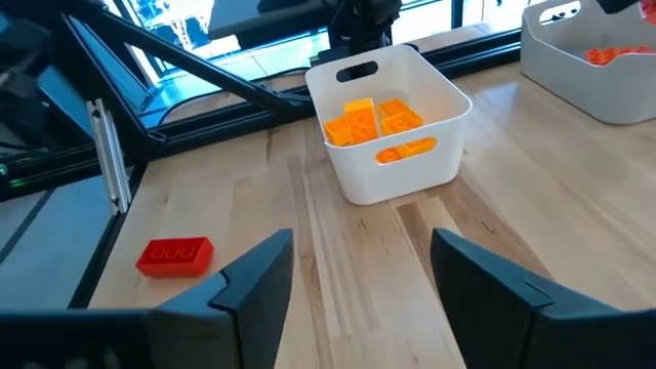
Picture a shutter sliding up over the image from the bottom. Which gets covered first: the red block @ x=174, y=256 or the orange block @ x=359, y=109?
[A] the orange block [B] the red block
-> [B] the red block
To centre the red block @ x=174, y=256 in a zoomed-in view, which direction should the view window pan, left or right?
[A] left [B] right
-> [A] left
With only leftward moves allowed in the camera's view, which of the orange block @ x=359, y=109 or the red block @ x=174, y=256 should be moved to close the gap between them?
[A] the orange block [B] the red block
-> [A] the orange block
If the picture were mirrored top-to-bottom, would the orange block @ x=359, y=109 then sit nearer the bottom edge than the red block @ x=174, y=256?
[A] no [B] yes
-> [B] yes
